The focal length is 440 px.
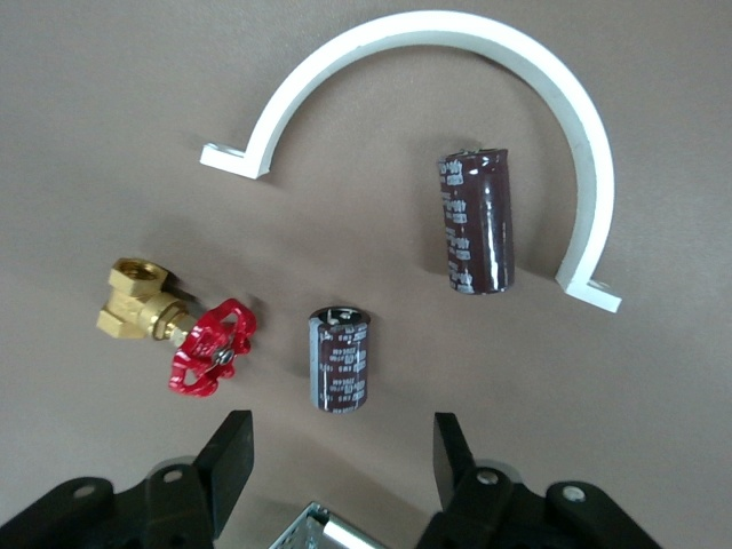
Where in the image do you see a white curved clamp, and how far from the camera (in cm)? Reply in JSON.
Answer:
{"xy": [458, 34], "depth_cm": 17.7}

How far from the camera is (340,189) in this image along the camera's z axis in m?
0.215

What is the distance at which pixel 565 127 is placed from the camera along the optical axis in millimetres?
197

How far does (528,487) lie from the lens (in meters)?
0.260

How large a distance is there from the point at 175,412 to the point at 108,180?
0.134m

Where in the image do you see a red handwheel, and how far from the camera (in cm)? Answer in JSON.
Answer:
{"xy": [206, 342], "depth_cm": 19.5}

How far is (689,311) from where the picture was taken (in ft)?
0.734

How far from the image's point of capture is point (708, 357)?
0.757 feet

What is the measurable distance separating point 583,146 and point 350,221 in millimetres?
109

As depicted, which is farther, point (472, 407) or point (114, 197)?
point (472, 407)

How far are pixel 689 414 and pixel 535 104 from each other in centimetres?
18.8

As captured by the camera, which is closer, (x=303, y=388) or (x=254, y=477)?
(x=303, y=388)

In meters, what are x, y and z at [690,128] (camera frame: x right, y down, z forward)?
(0.145, -0.068, 0.198)

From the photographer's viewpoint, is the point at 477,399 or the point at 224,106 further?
the point at 477,399

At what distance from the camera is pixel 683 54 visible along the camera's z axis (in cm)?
19.0

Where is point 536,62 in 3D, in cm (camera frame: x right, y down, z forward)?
(6.7, -8.7, 17.5)

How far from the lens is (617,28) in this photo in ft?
0.618

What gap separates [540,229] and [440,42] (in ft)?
0.319

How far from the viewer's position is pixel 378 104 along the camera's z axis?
203 millimetres
